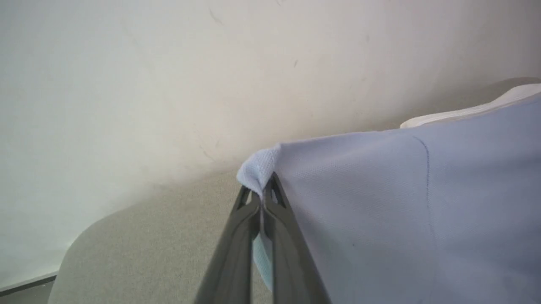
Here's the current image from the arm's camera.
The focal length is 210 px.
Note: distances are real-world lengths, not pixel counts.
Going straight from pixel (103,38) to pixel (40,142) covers 26.2 cm.
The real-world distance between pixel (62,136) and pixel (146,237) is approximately 26.3 cm.
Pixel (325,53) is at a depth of 37.9 cm.
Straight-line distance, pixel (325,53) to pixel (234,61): 16.6 cm.
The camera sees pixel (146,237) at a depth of 32.3 cm.
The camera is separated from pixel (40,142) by 37.6 cm.
